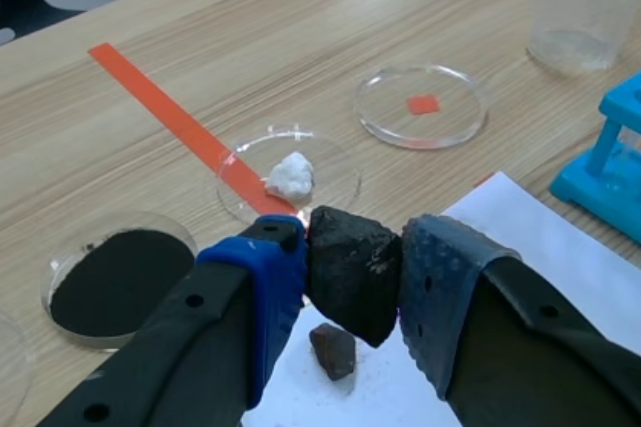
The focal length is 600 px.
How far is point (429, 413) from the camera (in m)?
0.277
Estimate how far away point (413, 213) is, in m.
0.361
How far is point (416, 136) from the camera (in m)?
0.405
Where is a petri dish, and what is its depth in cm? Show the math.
Pixel: (418, 107)
Endpoints: (355, 107), (487, 107)
Apparent size = 487 - 355 = 132 px
Actual size ≈ 9.2 cm
Distance from the camera = focal length · actual size / apparent size = 600 · 9.2 / 132 = 41.8 cm
